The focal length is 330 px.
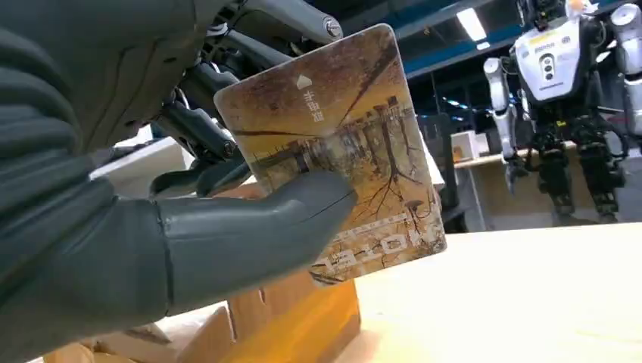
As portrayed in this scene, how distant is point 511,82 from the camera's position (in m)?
2.068

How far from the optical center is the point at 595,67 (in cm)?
175.5

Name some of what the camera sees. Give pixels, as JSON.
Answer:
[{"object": "brown-and-yellow picture card", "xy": [341, 114]}]
